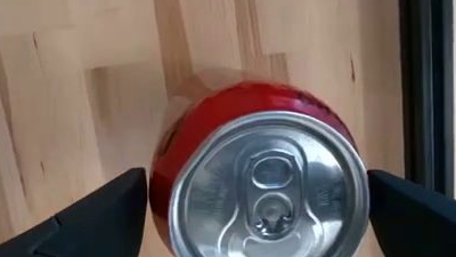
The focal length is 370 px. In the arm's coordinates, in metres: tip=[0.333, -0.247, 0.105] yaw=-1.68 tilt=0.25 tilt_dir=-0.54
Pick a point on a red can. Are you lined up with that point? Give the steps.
Red can: at (263, 205)
Going straight down, the gripper lands at: (264, 183)
Error right in the image ≈ -0.004 m
Error up in the image ≈ 0.000 m
Image right, in the arm's axes = (cos(yaw), sin(yaw)) = (cos(-1.68), sin(-1.68)) = (-0.109, -0.994)
Image up, in the arm's axes = (-sin(yaw), cos(yaw)) = (0.994, -0.109)
Move = error right * image right + error up * image up = -0.004 * (-0.109, -0.994) + 0.000 * (0.994, -0.109) = (0.000, 0.004) m
Target = tip + move = (0.333, -0.247) + (0.000, 0.004) = (0.333, -0.243) m
Length of the move = sqrt(0.000^2 + 0.004^2) = 0.004 m
Lined up (within 0.02 m)? 0.004 < 0.02, so yes
